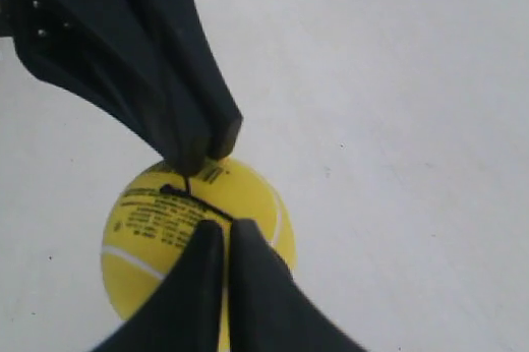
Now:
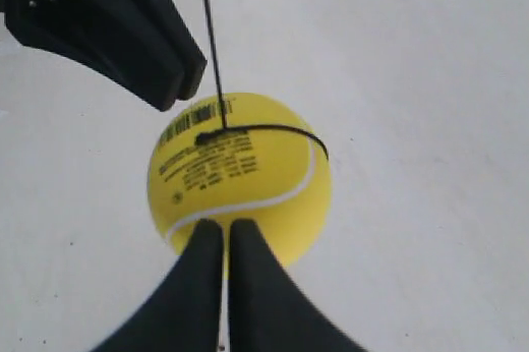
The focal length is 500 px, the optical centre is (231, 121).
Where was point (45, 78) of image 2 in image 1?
[29, 86]
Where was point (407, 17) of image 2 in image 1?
[399, 22]
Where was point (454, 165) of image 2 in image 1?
[447, 172]
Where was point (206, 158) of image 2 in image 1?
moved
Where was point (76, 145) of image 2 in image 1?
[59, 154]
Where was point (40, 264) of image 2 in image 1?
[18, 277]
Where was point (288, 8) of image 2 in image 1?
[278, 14]
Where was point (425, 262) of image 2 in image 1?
[418, 273]
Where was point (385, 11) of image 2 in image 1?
[376, 16]
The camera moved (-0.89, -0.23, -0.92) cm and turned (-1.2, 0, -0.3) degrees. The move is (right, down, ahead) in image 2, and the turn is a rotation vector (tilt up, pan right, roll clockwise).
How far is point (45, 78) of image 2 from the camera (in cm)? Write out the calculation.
In image 1: (29, 86)
Lens distortion: small
Without the rotation = (29, 86) rotated by (1.2, 0, 0.3) degrees = (29, 74)
Parallax in x = 29 - 45 = -16 px
Pixels from centre = 29 - 231 = -202 px
Depth = (focal length · move right - pixels from centre · move ahead) / parallax = (500 · (-0.89) - (-202) · (-0.92)) / (-16) = (-445 - 185.84) / (-16) = -630.84 / (-16) = 39.4 cm
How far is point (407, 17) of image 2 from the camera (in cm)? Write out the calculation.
In image 1: (399, 22)
Lens distortion: small
Without the rotation = (399, 22) rotated by (1.2, 0, 0.3) degrees = (400, 12)
Parallax in x = 400 - 407 = -7 px, too small to triangulate
Estimated depth ≈ 42.8 cm
